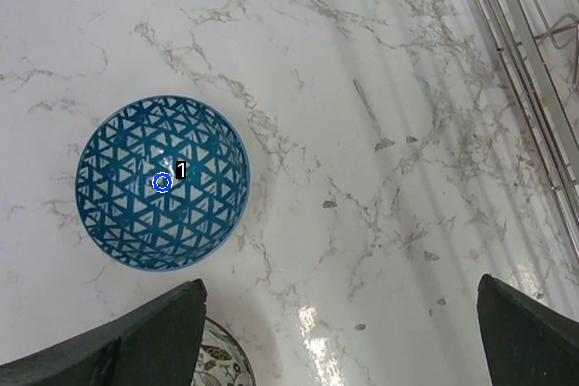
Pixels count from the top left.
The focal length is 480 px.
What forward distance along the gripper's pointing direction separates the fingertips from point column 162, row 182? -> 17.4 cm
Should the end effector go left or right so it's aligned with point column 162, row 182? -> left
